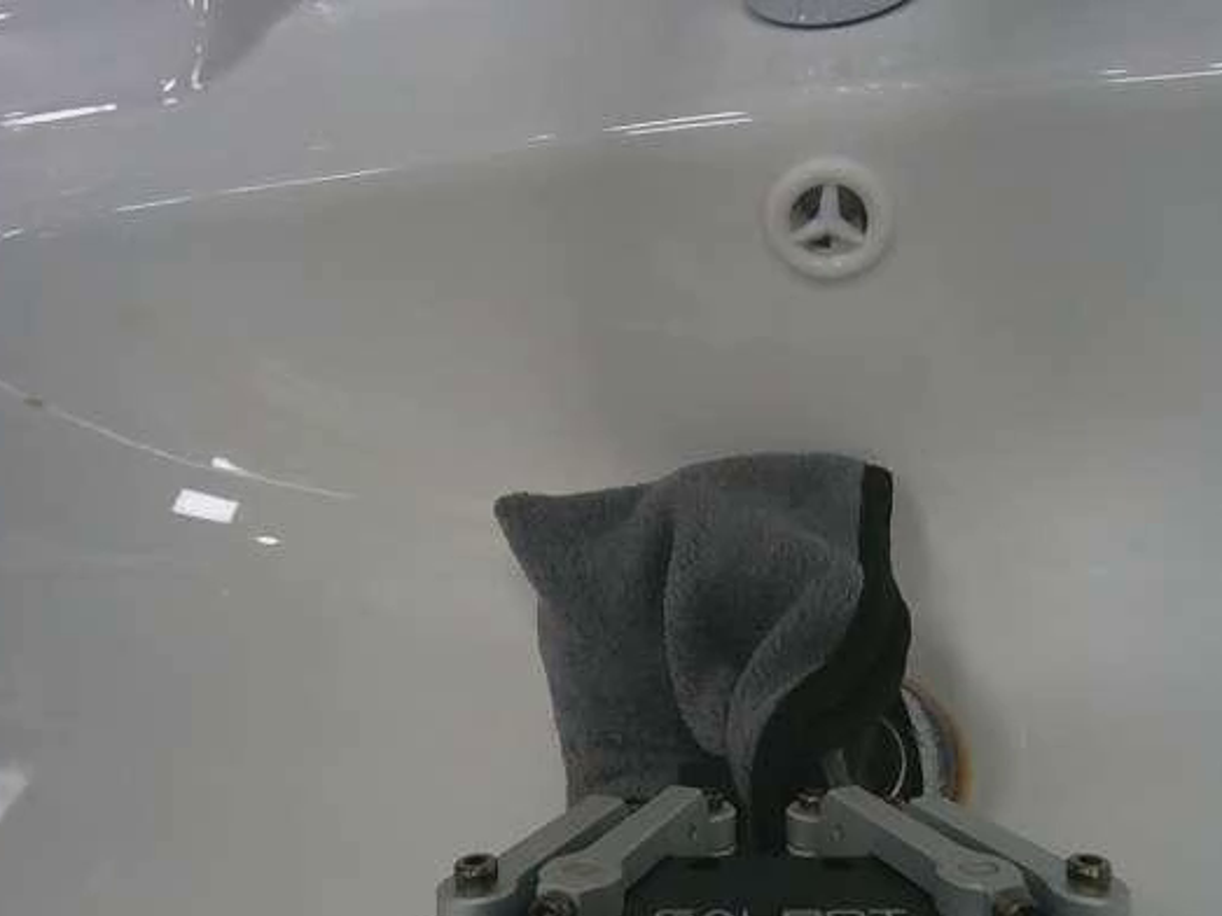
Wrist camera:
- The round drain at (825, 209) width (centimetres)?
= 2.7
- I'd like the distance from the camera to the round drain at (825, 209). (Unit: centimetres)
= 19.9
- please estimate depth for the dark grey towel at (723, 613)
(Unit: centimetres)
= 18.5
